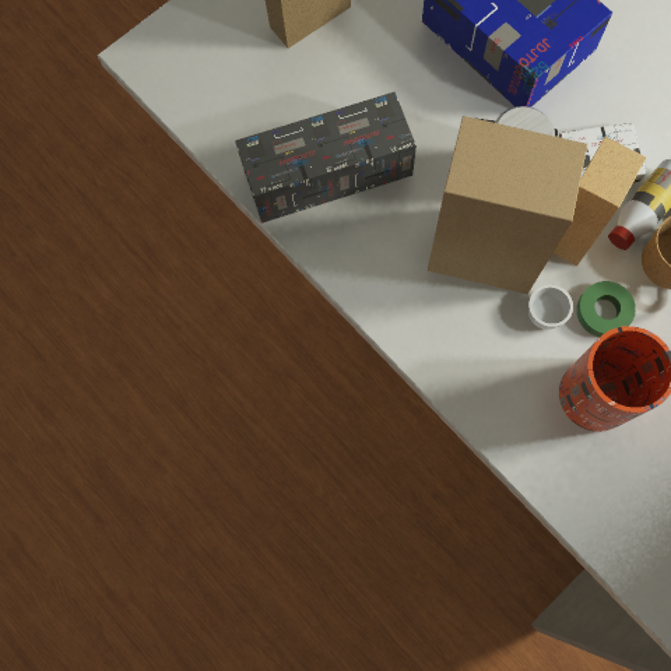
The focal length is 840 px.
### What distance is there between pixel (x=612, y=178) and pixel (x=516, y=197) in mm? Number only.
133

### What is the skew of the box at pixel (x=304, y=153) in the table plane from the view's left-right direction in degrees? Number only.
18

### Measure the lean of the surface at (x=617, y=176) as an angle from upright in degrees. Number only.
90

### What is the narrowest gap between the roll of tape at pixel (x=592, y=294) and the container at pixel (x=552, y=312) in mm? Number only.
11

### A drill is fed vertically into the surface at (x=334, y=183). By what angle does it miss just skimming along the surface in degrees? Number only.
0

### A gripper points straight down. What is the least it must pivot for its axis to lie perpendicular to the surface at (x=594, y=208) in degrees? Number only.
90

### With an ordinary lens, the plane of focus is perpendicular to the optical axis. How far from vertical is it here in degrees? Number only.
75

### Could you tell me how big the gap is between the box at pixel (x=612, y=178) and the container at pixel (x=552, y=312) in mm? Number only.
46

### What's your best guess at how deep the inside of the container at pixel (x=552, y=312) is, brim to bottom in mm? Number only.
24

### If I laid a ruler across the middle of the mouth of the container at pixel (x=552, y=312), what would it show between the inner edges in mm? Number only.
46

